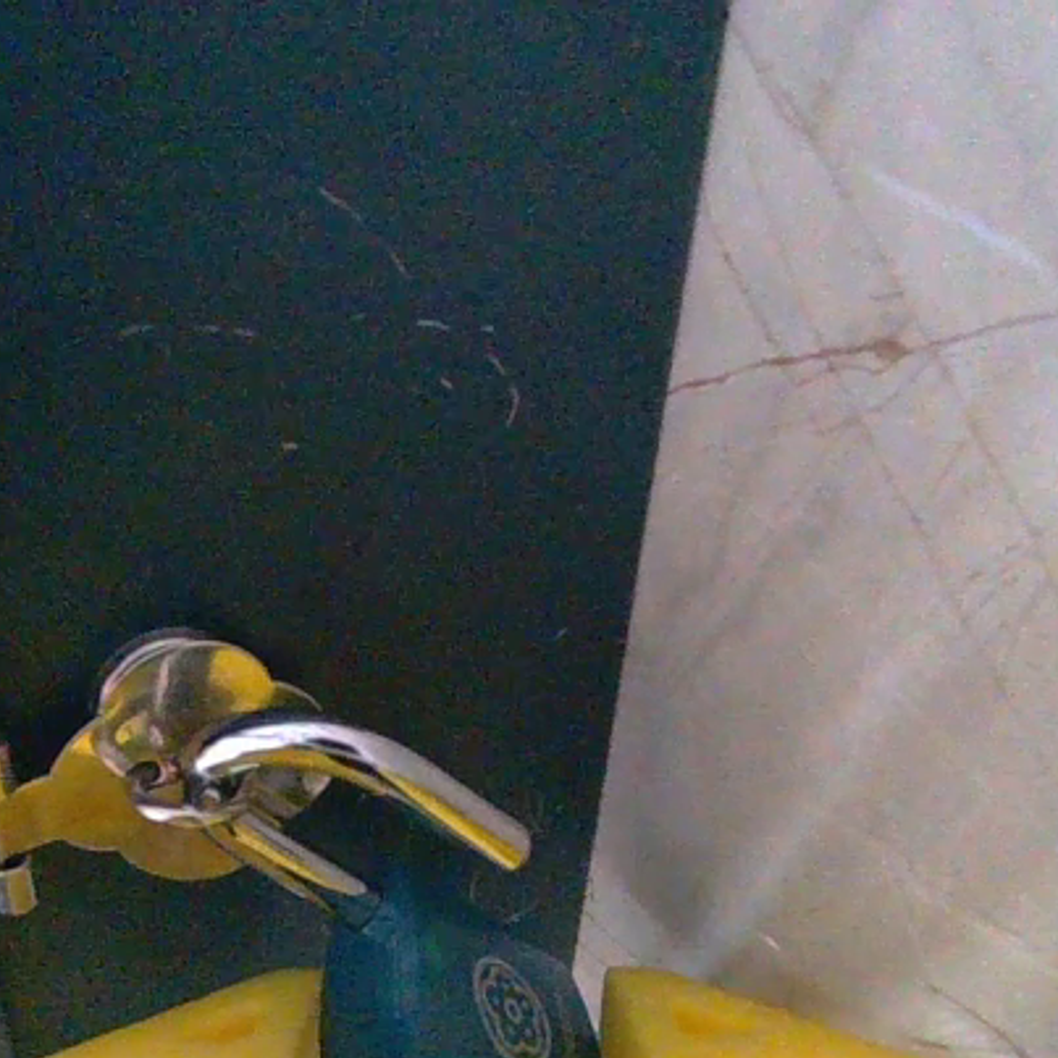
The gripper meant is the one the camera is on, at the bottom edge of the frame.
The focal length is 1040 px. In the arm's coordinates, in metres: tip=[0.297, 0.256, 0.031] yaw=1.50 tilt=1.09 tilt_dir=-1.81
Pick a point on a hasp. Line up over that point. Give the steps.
Hasp: at (17, 802)
Going straight down, the gripper lands at: (664, 951)
Offset right in the picture ≈ -0.003 m
Offset up in the picture ≈ 0.028 m
Picture right, in the arm's axes = (cos(yaw), sin(yaw)) = (cos(1.50), sin(1.50)) = (0.071, 0.997)
Picture up, in the arm's axes = (-sin(yaw), cos(yaw)) = (-0.997, 0.071)
Move = offset right × picture right + offset up × picture up = -0.003 × (0.071, 0.997) + 0.028 × (-0.997, 0.071) = (-0.028, -0.001) m
New position = tip + move = (0.297, 0.256) + (-0.028, -0.001) = (0.269, 0.255) m
Length of the move = √((-0.028)² + (-0.001)²) = 0.028 m
Lined up before moving (within 0.02 m)? 0.028 ≥ 0.02, so no
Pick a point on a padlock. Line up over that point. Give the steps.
Padlock: at (458, 1051)
Going straight down, the gripper lands at: (664, 951)
Offset right in the picture ≈ 0.012 m (as if seen from straight overhead; perspective puts the point's pixel left of the landing spot)
Offset up in the picture ≈ 0.008 m (as if seen from straight overhead; perspective puts the point's pixel below the landing spot)
Picture right, in the arm's axes = (cos(yaw), sin(yaw)) = (cos(1.50), sin(1.50)) = (0.071, 0.997)
Picture up, in the arm's axes = (-sin(yaw), cos(yaw)) = (-0.997, 0.071)
Move = offset right × picture right + offset up × picture up = 0.012 × (0.071, 0.997) + 0.008 × (-0.997, 0.071) = (-0.007, 0.013) m
New position = tip + move = (0.297, 0.256) + (-0.007, 0.013) = (0.290, 0.269) m
Length of the move = √((-0.007)² + 0.013²) = 0.015 m
Lined up before moving (within 0.02 m)? 0.015 < 0.02, so yes
